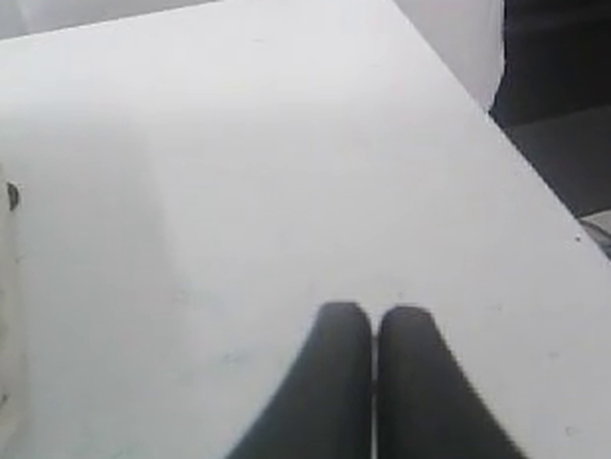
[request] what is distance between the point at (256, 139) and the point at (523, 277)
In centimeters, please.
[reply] Approximately 18.8 cm
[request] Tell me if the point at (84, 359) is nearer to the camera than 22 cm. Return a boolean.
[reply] False
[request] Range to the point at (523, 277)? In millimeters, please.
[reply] Approximately 468 mm
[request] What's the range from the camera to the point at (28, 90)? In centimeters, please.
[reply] Approximately 64.1 cm
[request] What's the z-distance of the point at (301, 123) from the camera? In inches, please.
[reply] Approximately 23.0 in
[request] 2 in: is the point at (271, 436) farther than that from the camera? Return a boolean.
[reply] True
